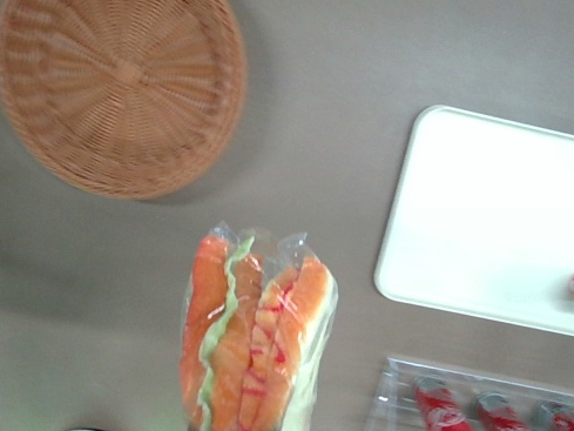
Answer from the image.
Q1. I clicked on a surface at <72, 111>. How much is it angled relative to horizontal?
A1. 4 degrees

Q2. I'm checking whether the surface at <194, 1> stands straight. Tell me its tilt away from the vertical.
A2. 38 degrees

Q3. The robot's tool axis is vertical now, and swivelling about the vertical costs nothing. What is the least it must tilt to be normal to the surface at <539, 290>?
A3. 1 degree

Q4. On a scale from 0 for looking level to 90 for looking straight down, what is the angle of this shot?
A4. 79 degrees

